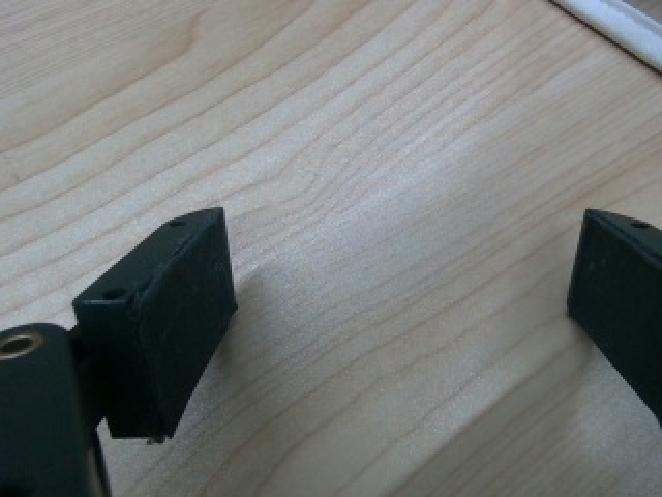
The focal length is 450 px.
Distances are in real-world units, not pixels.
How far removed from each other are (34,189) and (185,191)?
0.127ft

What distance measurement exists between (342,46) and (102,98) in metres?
0.071

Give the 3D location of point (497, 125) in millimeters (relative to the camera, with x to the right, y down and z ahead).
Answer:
(46, -34, 121)

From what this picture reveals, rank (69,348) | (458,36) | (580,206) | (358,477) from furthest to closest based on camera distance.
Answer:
1. (458,36)
2. (580,206)
3. (358,477)
4. (69,348)

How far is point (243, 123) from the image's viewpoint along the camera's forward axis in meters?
0.127

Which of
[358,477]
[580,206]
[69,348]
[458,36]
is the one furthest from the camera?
[458,36]

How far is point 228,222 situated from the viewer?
0.374 ft

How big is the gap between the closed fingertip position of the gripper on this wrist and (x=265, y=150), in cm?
4.8

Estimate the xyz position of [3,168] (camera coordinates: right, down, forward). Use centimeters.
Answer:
(-8.5, -2.1, 12.5)

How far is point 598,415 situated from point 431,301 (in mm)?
42

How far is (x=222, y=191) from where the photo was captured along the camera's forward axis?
11.8cm

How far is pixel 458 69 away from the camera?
0.427 ft

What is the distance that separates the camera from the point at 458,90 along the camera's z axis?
12.7 centimetres

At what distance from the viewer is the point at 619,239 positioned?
7.2 cm

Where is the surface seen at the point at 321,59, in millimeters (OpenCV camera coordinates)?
(-3, -57, 135)

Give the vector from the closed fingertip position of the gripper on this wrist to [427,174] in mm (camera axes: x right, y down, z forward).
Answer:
(5, -21, 6)

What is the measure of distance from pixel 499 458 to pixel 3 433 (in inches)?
3.19

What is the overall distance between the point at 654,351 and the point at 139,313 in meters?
0.076

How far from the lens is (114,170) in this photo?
0.122 metres

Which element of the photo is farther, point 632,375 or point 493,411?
point 493,411

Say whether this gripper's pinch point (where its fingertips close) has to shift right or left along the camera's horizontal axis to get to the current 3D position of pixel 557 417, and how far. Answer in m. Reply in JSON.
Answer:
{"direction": "right", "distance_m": 0.027}

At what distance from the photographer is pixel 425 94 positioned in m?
0.127

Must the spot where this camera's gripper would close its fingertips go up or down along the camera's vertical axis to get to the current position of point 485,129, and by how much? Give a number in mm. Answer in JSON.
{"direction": "up", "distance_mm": 35}

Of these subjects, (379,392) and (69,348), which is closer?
(69,348)

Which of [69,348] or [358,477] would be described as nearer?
[69,348]

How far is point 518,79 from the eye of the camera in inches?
5.01
